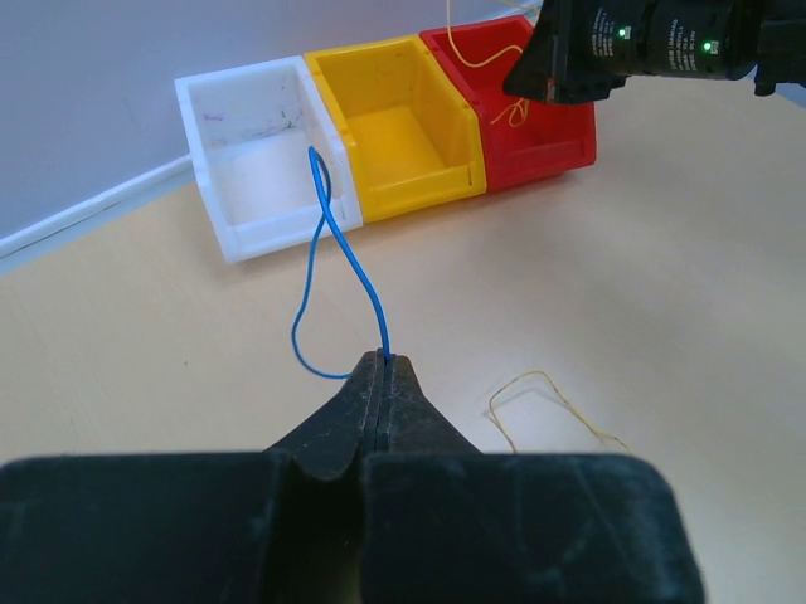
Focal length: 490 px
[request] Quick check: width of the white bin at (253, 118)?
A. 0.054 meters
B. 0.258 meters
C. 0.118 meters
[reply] C
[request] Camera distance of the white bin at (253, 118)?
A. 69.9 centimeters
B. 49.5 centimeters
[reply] B
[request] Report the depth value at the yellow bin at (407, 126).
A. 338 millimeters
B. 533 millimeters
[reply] B
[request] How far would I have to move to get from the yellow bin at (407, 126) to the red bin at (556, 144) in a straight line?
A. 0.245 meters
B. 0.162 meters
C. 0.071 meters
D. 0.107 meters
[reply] B
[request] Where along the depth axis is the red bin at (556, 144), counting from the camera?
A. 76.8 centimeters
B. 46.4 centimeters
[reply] B
